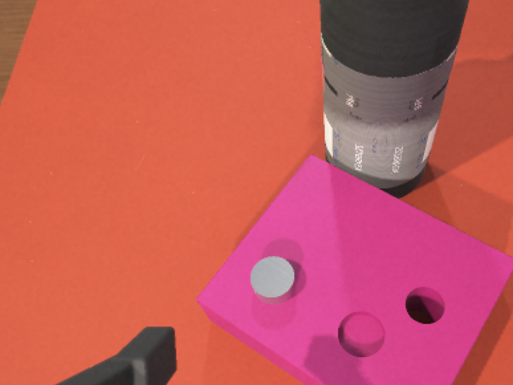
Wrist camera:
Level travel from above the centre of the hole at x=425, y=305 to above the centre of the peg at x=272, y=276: 2.7 in
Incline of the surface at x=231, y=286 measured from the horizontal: 0 degrees
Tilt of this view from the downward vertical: 33 degrees
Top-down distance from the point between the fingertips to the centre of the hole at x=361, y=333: 1.1 in
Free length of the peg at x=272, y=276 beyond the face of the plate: 0.4 in
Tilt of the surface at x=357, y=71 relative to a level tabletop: 89 degrees
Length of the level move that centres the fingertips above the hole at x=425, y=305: 2.0 in
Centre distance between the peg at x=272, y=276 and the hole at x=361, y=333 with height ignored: 1.8 in
